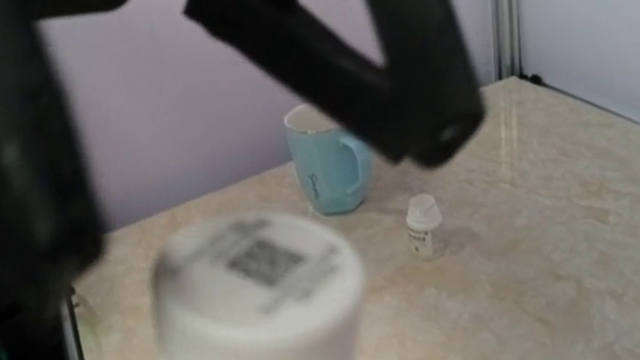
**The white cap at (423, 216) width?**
3.1 centimeters

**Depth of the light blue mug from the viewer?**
60.4 centimeters

